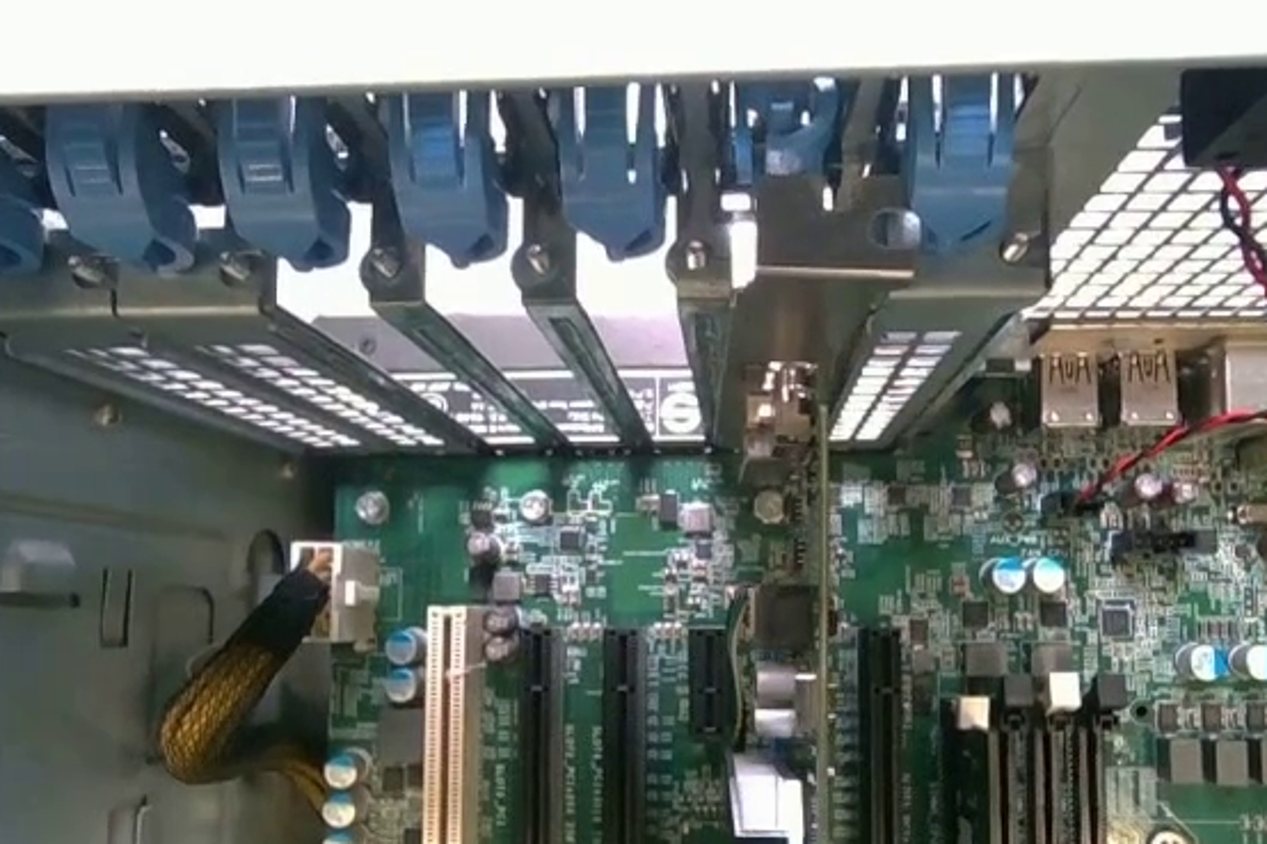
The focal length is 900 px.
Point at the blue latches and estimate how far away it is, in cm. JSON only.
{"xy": [611, 174], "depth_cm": 10.4}
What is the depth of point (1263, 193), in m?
0.131
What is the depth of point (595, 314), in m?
0.128
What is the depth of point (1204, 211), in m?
0.138
